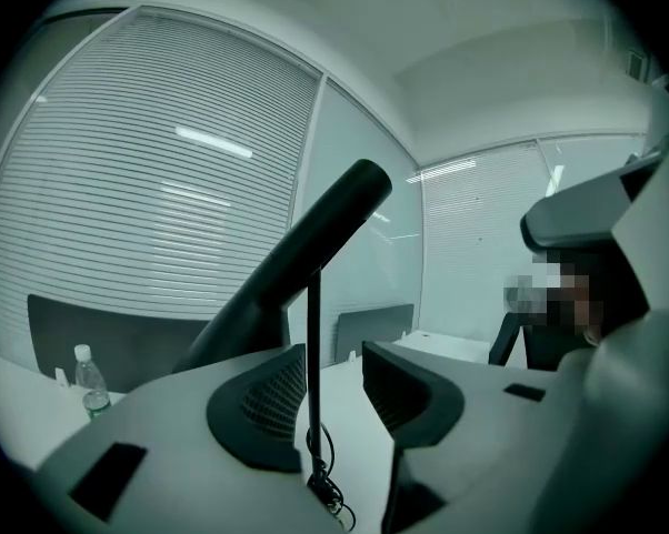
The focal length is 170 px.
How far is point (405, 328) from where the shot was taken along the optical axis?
1.11 meters

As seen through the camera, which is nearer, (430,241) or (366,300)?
(366,300)

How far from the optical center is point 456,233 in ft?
3.93

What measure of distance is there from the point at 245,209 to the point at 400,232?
996 mm

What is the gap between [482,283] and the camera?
3.371 feet

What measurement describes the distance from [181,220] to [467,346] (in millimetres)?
1570

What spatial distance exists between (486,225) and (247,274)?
5.200 feet

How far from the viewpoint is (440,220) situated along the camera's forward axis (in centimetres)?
129.6

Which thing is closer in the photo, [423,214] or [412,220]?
[412,220]

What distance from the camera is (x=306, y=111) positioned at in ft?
2.07

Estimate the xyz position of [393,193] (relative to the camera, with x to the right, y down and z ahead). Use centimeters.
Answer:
(42.1, -51.9, 109.1)

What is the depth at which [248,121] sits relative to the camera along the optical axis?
0.47 meters

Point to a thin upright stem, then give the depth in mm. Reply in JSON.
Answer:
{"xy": [313, 346], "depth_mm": 131}

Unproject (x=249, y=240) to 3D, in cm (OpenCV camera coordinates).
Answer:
(-27.9, -8.7, 51.2)

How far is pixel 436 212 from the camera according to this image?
1.32 meters

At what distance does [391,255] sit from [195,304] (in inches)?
40.27

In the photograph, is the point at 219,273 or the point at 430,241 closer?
the point at 219,273

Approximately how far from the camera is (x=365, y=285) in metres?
0.87
